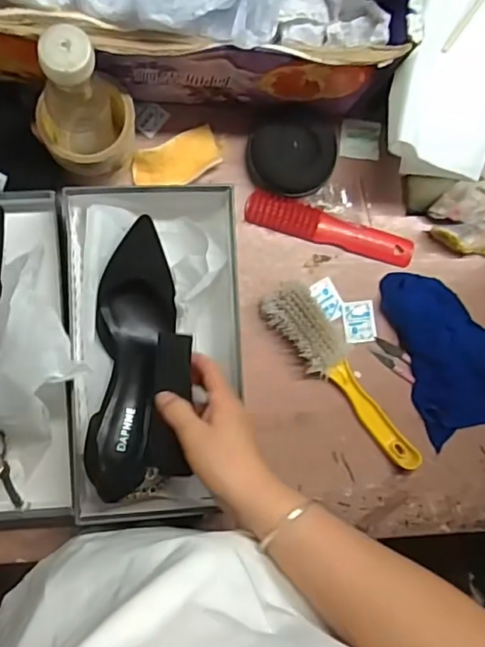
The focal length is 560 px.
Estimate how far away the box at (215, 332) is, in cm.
54.9
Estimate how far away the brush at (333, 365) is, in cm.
59.4
